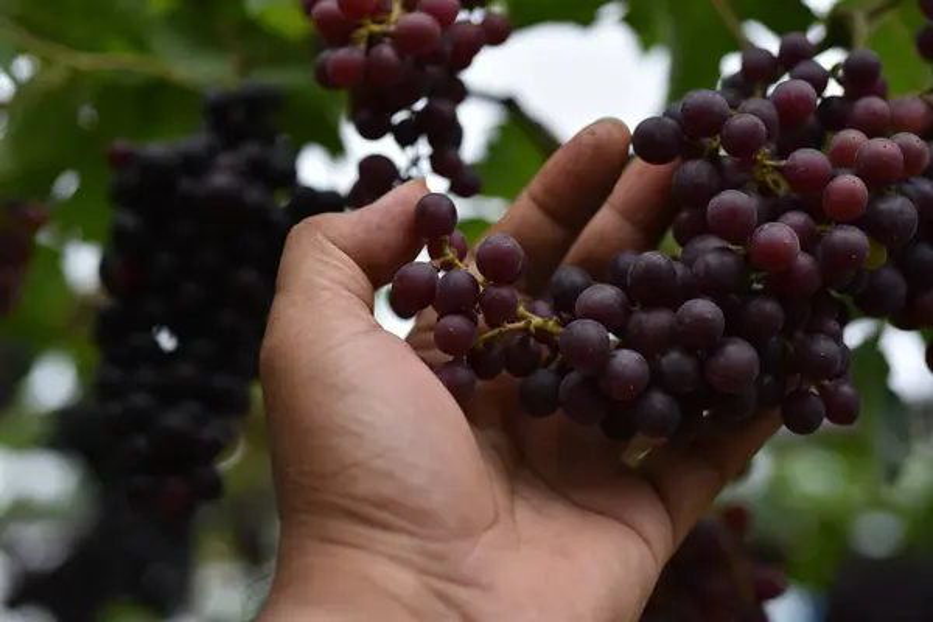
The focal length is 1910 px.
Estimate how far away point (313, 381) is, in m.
0.58
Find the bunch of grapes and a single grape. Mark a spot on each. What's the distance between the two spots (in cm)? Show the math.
Bunch of grapes: at (192, 290), depth ≈ 69.3 cm
Single grape: at (890, 220), depth ≈ 56.5 cm
Offset across the image ≈ 22.6 cm
Depth offset = 69.3 - 56.5 = 12.8 cm
Distance = sqrt(offset across the image^2 + depth offset^2) = sqrt(22.6^2 + 12.8^2) = 26.0 cm
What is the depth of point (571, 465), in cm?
61.8
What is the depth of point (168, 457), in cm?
70.2
